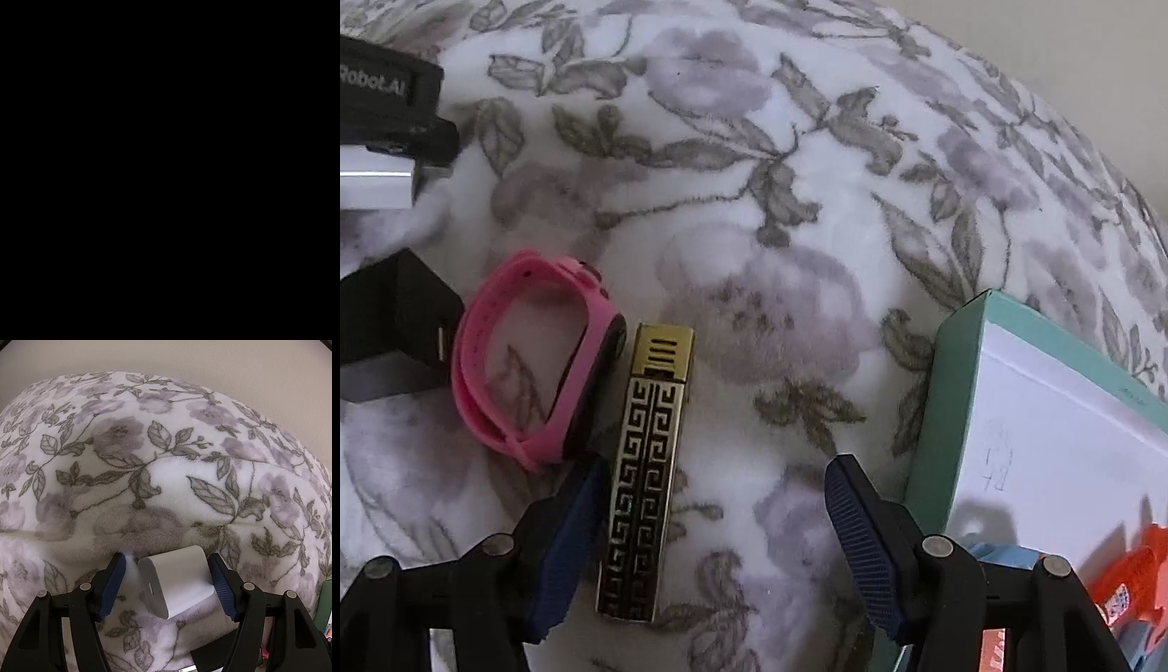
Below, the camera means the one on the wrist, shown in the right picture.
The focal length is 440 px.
Looking at the black charger block near 374,336 and the white block near 366,180, the camera sits closer to the black charger block.
The nearer to the camera, of the gold-and-black patterned lighter near 646,470 and the teal box near 946,413, is the gold-and-black patterned lighter.
Looking through the camera, the pink watch near 536,357 is about 124 mm away.
The point at 616,609 lies at roughly 97 mm from the camera.
